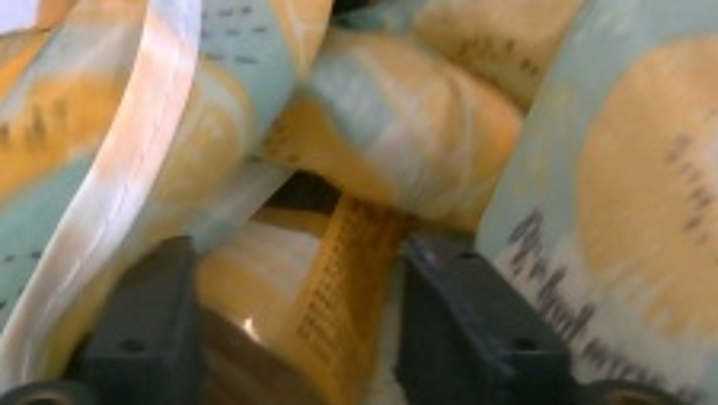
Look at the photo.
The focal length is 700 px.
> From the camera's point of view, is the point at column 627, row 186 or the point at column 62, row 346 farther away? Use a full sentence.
Of the point at column 62, row 346 and the point at column 627, row 186, the one farther from the camera is the point at column 627, row 186.
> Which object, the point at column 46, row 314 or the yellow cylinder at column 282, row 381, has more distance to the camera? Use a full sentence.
Between the point at column 46, row 314 and the yellow cylinder at column 282, row 381, the greater distance from the camera belongs to the yellow cylinder at column 282, row 381.
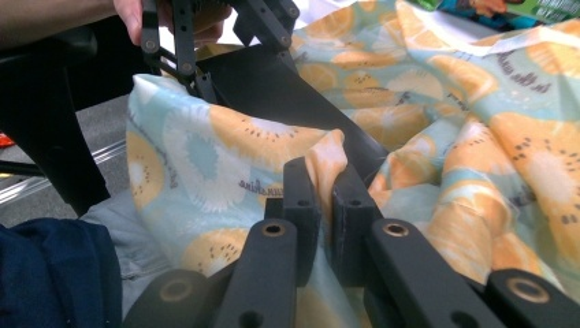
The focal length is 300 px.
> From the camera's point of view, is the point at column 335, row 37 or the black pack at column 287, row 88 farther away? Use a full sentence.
Of the black pack at column 287, row 88 and the point at column 335, row 37, the one farther from the camera is the point at column 335, row 37.
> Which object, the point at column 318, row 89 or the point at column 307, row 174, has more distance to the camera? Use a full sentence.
Between the point at column 318, row 89 and the point at column 307, row 174, the greater distance from the camera belongs to the point at column 318, row 89.
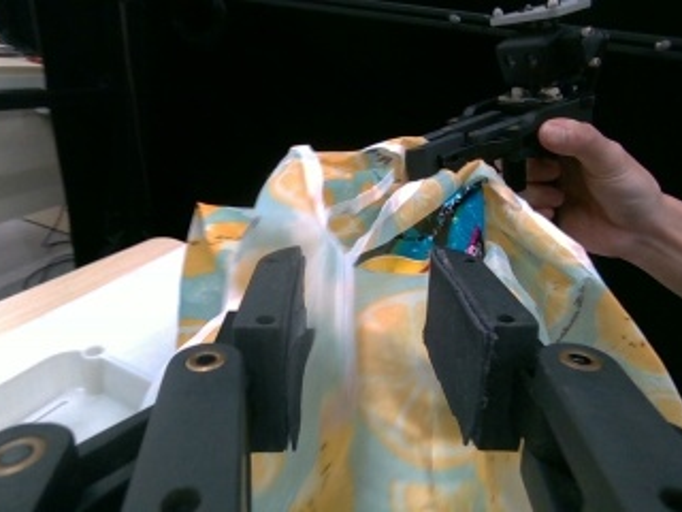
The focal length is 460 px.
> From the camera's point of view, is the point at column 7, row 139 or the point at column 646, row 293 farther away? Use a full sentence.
Of the point at column 646, row 293 and the point at column 7, row 139, the one farther from the camera is the point at column 7, row 139.
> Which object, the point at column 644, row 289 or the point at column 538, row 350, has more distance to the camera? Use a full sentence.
Between the point at column 644, row 289 and the point at column 538, row 350, the greater distance from the camera belongs to the point at column 644, row 289.
